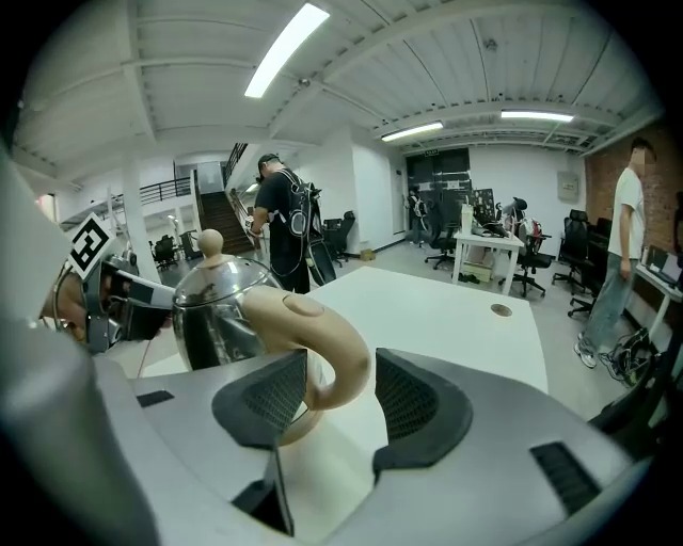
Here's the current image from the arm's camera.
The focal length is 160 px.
Q1. The surface at (x=447, y=174) is it farther from camera than the surface at (x=212, y=358)?
A1. Yes.

Q2. Is the tan handle less than 0.075 m away from where the picture was taken? (Use NOT_FOUND if it's out of view.)
A2. No.

